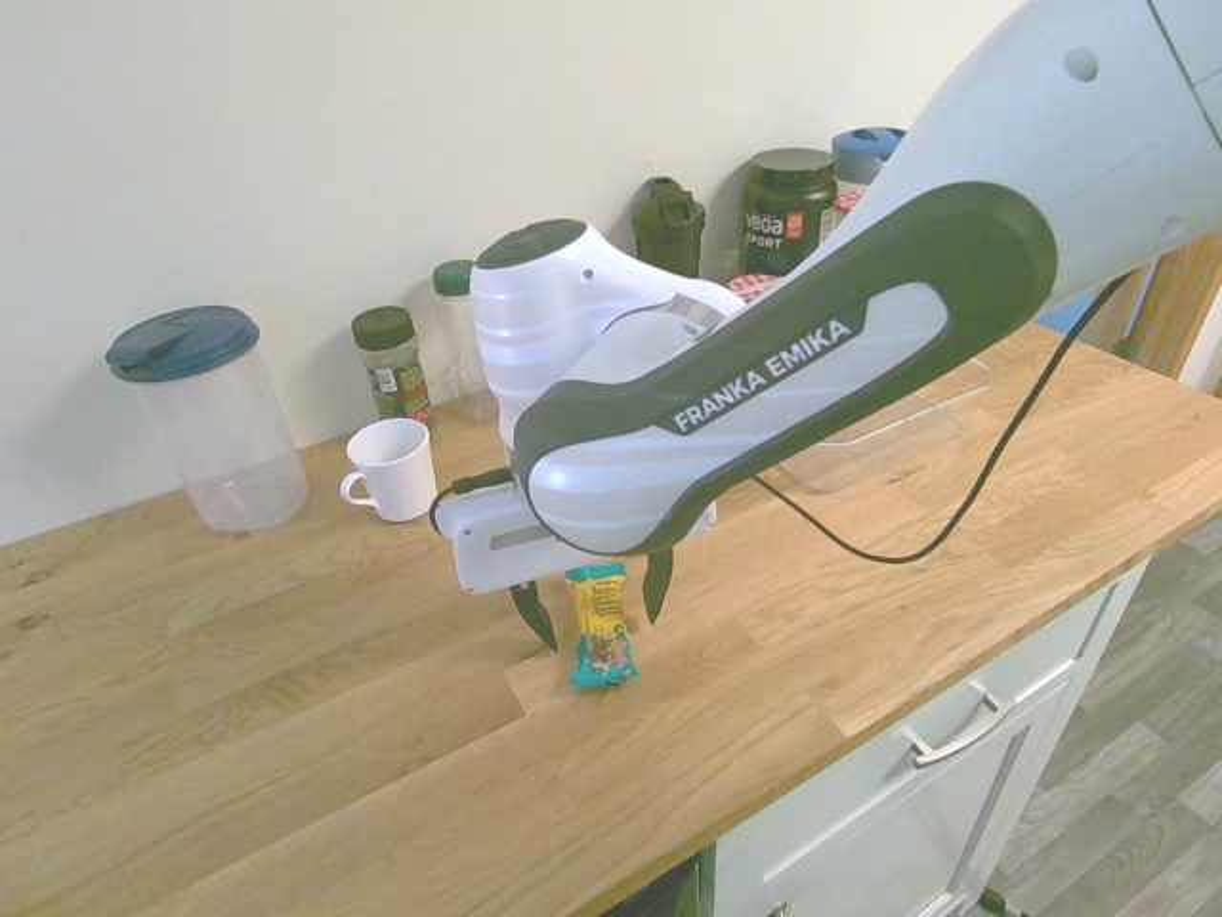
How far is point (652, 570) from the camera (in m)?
0.599
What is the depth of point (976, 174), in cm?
24.9
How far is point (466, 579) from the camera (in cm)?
54.8
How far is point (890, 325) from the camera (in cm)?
26.8
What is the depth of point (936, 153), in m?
0.259
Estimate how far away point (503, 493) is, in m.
0.529
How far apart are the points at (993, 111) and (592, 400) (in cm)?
18.5
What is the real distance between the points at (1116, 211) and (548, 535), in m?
0.389
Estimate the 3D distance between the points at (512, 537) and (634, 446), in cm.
23.3
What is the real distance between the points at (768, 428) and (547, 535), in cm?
27.0
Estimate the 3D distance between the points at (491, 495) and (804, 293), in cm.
30.9
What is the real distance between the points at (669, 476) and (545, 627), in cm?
31.4
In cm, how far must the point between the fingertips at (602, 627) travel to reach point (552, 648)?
4.6
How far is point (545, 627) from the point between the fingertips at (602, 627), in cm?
5.7
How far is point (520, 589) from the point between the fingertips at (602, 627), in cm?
10.0
